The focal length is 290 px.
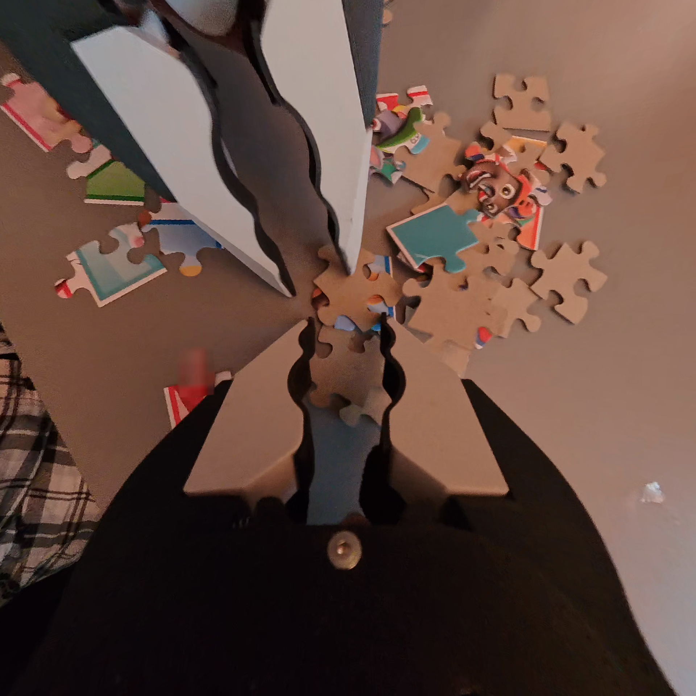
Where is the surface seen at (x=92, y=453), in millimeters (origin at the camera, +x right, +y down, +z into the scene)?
(-120, 50, 137)

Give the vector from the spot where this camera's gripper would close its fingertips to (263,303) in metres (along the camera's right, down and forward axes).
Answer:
(-0.045, -0.009, 0.002)

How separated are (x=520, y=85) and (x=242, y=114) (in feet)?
0.583

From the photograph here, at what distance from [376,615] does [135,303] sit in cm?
16.7

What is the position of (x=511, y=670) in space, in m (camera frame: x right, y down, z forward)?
(0.021, 0.042, 0.038)

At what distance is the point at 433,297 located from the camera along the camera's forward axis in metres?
0.159

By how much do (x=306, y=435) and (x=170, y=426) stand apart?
0.332 feet

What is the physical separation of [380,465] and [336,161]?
0.134m

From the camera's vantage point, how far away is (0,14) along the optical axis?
6.7cm

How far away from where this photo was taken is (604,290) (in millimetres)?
171

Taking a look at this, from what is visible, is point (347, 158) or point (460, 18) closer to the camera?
point (347, 158)

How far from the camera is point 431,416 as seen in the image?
80 mm

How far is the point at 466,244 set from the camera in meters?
0.163

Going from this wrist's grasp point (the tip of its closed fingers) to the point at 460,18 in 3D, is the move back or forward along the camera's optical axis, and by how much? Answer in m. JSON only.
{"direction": "forward", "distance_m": 0.041}

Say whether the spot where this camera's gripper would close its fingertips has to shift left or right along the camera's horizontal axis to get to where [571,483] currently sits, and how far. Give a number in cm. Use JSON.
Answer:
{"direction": "right", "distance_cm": 11.6}

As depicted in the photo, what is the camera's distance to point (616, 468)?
0.509 feet

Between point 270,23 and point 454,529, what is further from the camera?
point 270,23

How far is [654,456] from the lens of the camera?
6.20 inches

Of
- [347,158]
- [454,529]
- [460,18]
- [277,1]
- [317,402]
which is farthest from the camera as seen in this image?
[460,18]

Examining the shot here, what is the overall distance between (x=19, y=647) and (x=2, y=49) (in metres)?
0.483

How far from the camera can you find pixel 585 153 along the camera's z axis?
18.3 centimetres

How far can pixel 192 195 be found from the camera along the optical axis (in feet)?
0.339

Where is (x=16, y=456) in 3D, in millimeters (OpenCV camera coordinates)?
(-234, 76, 206)

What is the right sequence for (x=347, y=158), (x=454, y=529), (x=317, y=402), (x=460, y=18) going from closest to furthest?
(x=454, y=529), (x=347, y=158), (x=317, y=402), (x=460, y=18)

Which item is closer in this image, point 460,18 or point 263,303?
point 263,303

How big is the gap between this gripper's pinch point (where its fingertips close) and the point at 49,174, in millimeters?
178
